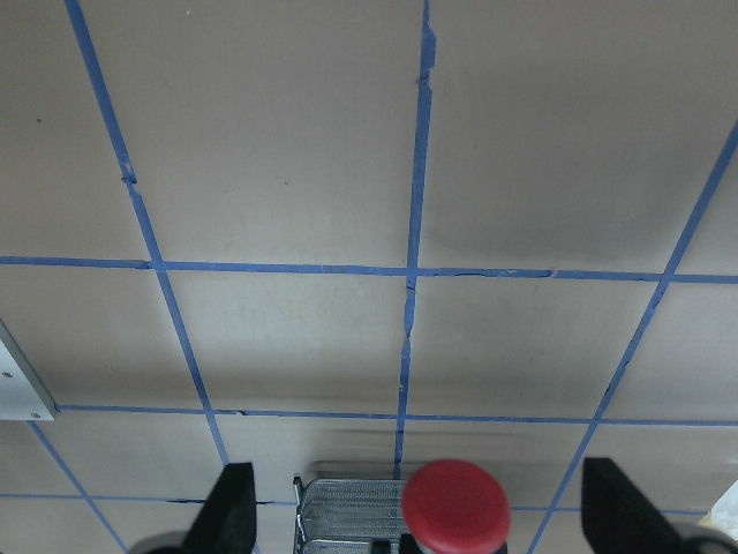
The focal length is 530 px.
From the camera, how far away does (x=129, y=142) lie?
1.385 feet

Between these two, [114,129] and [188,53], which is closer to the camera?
[188,53]

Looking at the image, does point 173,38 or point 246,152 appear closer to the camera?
point 173,38

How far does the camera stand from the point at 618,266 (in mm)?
494

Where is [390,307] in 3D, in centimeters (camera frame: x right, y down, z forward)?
(1.8, 2.9, 53.7)

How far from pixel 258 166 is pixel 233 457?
0.46m

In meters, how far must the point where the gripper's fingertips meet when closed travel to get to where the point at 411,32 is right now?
0.30

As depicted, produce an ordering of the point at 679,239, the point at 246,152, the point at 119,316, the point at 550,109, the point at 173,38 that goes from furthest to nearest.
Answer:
the point at 119,316 > the point at 679,239 > the point at 246,152 > the point at 550,109 > the point at 173,38

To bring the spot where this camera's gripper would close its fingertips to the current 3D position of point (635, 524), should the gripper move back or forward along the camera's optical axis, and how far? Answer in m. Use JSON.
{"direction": "back", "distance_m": 0.046}

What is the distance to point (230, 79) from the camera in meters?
0.39

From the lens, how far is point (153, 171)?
0.44 metres

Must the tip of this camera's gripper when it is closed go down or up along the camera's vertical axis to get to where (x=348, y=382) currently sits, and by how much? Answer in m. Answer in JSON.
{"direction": "down", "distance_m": 0.062}

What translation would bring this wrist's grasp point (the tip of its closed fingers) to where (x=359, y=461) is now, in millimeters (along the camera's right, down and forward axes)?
(-30, 193, 576)

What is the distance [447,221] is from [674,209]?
7.45 inches

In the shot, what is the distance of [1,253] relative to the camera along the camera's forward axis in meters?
0.50

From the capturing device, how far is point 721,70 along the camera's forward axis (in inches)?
14.67

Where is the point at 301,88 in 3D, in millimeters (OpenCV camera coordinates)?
(-51, -139, 389)

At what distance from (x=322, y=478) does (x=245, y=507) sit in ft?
2.18

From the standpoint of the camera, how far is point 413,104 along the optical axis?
0.40 metres

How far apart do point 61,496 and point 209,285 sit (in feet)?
1.84

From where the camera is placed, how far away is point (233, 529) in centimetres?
12.5

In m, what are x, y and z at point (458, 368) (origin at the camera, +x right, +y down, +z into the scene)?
(0.096, 0.100, 0.599)

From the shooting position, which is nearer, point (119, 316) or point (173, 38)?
point (173, 38)

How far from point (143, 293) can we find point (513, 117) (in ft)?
1.26

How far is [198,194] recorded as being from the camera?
45.3 cm

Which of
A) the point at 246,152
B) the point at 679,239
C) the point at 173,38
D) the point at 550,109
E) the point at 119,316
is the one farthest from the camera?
the point at 119,316

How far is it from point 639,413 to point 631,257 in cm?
25.8
